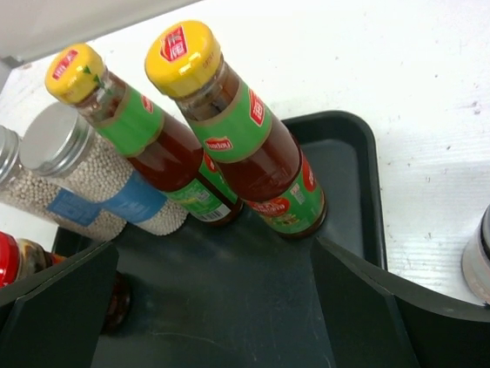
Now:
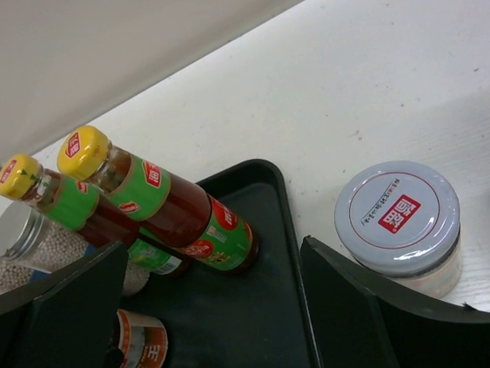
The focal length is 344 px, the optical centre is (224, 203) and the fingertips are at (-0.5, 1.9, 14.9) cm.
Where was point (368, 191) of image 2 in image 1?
out of view
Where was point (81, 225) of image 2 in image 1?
[137, 151]
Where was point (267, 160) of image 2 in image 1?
[358, 115]
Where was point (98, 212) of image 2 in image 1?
[160, 140]
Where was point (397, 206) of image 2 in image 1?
out of view
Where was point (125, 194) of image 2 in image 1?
[221, 126]
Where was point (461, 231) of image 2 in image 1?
out of view
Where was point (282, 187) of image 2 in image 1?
[372, 152]
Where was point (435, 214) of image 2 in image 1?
out of view
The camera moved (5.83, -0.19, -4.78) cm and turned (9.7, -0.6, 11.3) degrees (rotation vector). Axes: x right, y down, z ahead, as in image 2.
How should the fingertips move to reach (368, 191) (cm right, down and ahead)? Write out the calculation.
In image 1: out of view, so can't triangulate
Depth by eye ≈ 19.3 cm
Right of the camera = (x − centre x) × depth / focal length = (368 − 224) × 19.3 / 344 = 8.1 cm
Down from the camera = (y − centre y) × depth / focal length = (191 − 203) × 19.3 / 344 = -0.7 cm
From the fingertips = (right, down, depth) − fingertips = (8.1, -0.7, 19.3) − (-0.5, 1.9, 14.9) = (8.6, -2.6, 4.4) cm
If I closed now, would that point be between the fingertips? no
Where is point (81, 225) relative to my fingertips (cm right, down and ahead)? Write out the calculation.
In image 1: (137, 151)
Lens distortion: small
With the camera's turn undone = (137, 151) rotated by (-9.7, 0.6, -11.3) degrees = (139, 227)
Parallax in x = 139 − 81 = 58 px
Pixels from centre = 139 − 224 = -85 px
Depth = (focal length × move right − pixels from centre × move ahead) / parallax = (344 × 5.83 − (-85) × (-4.78)) / 58 = (2005.52 − 406.3) / 58 = 1599.22 / 58 = 27.6 cm
Right of the camera = (x − centre x) × depth / focal length = (81 − 224) × 27.6 / 344 = -11.5 cm
Down from the camera = (y − centre y) × depth / focal length = (225 − 203) × 27.6 / 344 = 1.8 cm
From the fingertips = (right, down, depth) − fingertips = (-11.5, 1.8, 27.6) − (-0.5, 1.9, 14.9) = (-11.0, -0.1, 12.7) cm
If I closed now, would that point be between the fingertips? no
